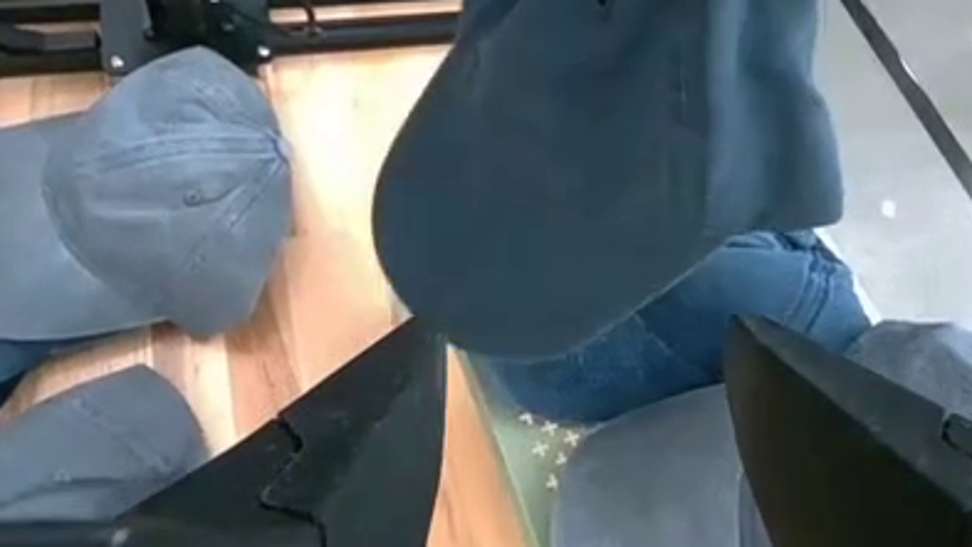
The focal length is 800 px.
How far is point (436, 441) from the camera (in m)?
0.098
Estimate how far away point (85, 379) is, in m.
0.493
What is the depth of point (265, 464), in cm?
6.5
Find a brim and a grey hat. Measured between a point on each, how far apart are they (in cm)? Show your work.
Brim: at (3, 280), depth ≈ 46.6 cm
Grey hat: at (92, 221), depth ≈ 47.9 cm
Difference in the image plane ≈ 5.8 cm
Depth difference = 47.9 - 46.6 = 1.3 cm
Straight-line distance = sqrt(difference in the image plane^2 + depth difference^2) = sqrt(5.8^2 + 1.3^2) = 5.9 cm
